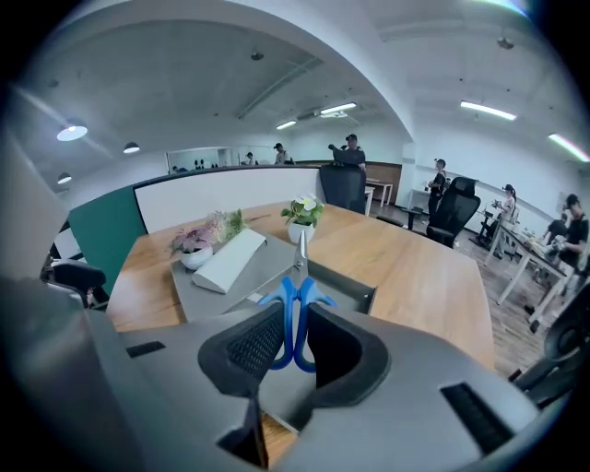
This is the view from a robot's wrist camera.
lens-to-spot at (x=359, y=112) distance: 130.6 in
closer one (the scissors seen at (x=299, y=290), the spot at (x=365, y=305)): the scissors seen at (x=299, y=290)
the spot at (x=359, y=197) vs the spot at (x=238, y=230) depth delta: 29.5 in
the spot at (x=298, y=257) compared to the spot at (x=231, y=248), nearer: the spot at (x=298, y=257)
